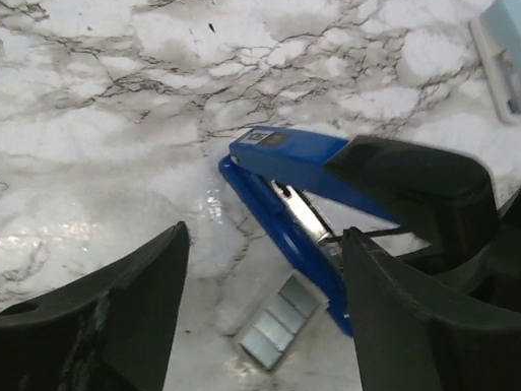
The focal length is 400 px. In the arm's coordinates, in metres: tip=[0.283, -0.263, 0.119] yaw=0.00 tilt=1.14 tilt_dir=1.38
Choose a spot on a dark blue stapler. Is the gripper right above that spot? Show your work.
Dark blue stapler: pixel (433, 192)
Spot straight below the gripper: (207, 252)
Gap right in the image ≈ 0.046 m
Gap up in the image ≈ 0.012 m
Image right, in the arm's axes = (cos(yaw), sin(yaw)) = (cos(0.00), sin(0.00)) = (1.000, 0.000)
Image up, in the arm's axes = (-sin(yaw), cos(yaw)) = (0.000, 1.000)
Move = gap right × image right + gap up × image up = 0.046 × (1.000, 0.000) + 0.012 × (0.000, 1.000) = (0.046, 0.012) m
Target = tip + move = (0.283, -0.263) + (0.046, 0.012) = (0.329, -0.251) m
Distance to move = √(0.046² + 0.012²) = 0.048 m
Lined up (within 0.02 m)? 0.048 ≥ 0.02, so no
